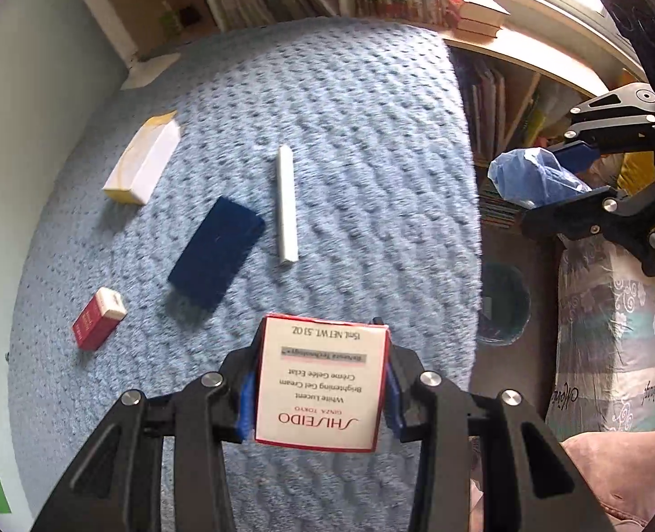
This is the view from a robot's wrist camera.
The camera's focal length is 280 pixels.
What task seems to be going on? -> The gripper seems to be picking up or moving a small product box.
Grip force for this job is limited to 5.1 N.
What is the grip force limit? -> 5.1 N
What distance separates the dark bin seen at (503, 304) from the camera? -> 0.768 metres.
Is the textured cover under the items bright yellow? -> No, the textured cover is blue-grey.
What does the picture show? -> A black gripper holds a small box over a blue textured surface with several other small items on it, with shelves and another gripper nearby.
